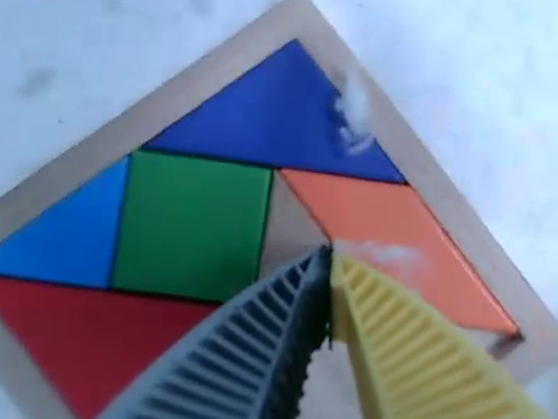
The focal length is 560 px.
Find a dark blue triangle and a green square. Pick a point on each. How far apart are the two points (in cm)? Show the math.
Dark blue triangle: at (280, 121), depth ≈ 15.1 cm
Green square: at (193, 228), depth ≈ 14.8 cm
Offset across the image ≈ 3.6 cm
Depth offset = 15.1 − 14.8 = 0.3 cm
Straight-line distance = √(offset across the image² + depth offset²) = √(3.6² + 0.3²) = 3.6 cm
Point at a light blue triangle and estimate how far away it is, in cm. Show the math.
Pixel: (68, 233)
Edges: (47, 210), (100, 287)
Span in the image = √((100 − 47)² + (287 − 210)²) = 93 px
True span ≈ 2.4 cm
Depth = focal length × true span / span in the image = 560 × 2.4 / 93 = 14.5 cm
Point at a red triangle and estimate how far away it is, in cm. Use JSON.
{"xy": [80, 334], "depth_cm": 14.7}
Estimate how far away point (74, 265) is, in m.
0.146
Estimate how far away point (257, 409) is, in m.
0.081
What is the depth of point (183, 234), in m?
0.148
